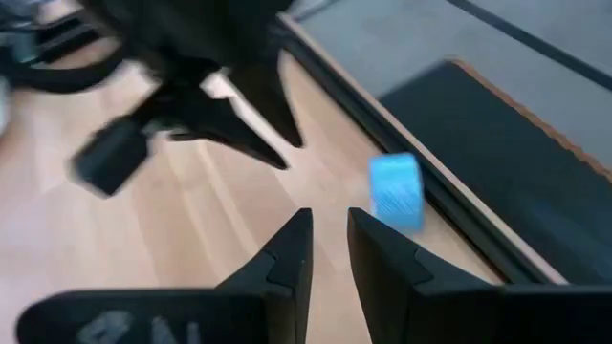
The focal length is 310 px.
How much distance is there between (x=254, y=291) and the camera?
0.04 m

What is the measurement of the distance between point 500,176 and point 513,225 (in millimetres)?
48

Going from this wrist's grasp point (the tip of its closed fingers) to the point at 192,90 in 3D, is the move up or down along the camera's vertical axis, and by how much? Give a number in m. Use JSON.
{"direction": "up", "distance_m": 0.061}

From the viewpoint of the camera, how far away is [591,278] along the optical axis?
22.0 centimetres

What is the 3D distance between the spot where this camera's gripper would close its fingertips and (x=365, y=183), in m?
0.19

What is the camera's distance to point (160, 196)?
0.33 m

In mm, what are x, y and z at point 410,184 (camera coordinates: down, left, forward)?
(10, -75, 218)

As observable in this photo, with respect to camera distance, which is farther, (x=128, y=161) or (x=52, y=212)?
(x=52, y=212)

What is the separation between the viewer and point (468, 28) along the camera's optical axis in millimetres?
1379

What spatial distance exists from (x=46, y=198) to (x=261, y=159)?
12.20 inches

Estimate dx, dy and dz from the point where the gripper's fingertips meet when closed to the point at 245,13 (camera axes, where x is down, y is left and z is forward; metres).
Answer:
(-0.086, 0.036, 0.025)

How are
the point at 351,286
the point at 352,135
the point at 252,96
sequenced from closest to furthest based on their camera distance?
the point at 252,96 → the point at 351,286 → the point at 352,135

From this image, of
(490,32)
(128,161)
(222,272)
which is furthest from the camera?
(490,32)

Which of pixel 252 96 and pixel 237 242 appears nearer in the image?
pixel 252 96

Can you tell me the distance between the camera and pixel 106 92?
1.407 ft

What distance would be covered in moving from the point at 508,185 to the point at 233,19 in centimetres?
25.7

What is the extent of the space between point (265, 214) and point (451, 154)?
18.3cm

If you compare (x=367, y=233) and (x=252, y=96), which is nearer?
(x=367, y=233)

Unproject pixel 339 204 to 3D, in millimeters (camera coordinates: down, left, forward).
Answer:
(31, -33, 288)

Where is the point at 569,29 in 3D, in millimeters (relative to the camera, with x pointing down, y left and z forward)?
(-595, -1119, 1293)

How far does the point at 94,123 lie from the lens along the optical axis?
40.1 centimetres

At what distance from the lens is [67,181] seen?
1.187ft

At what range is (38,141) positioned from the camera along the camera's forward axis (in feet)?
1.33

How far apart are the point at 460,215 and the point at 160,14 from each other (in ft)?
0.81

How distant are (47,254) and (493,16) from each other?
1.76 metres

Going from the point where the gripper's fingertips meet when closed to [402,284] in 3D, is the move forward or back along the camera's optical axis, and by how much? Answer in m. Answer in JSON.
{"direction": "back", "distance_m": 0.044}

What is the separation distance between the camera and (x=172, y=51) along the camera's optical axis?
0.15m
